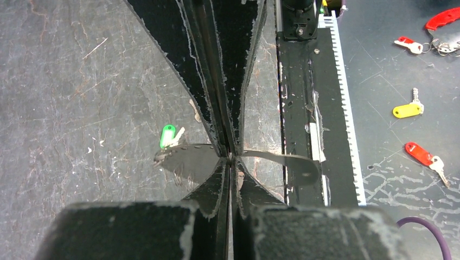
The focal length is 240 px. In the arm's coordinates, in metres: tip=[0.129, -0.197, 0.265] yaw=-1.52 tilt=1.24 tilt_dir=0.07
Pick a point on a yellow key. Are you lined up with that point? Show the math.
Yellow key: at (408, 110)
Where the gripper would land if lowered vertically: (230, 159)
Error right in the picture: about 0.301 m
Error up in the picture: about 0.143 m
Picture right, in the arm's axes = (cos(yaw), sin(yaw)) = (cos(-1.52), sin(-1.52)) = (0.051, -0.999)
Picture up, in the arm's axes = (-sin(yaw), cos(yaw)) = (0.999, 0.051)
Move = error right * picture right + error up * picture up = 0.301 * (0.051, -0.999) + 0.143 * (0.999, 0.051) = (0.158, -0.293) m
Target = tip + move = (0.129, -0.197) + (0.158, -0.293) = (0.287, -0.490) m
Length of the move = sqrt(0.158^2 + (-0.293)^2) = 0.333 m
Lined up (within 0.02 m)? 0.333 >= 0.02, so no
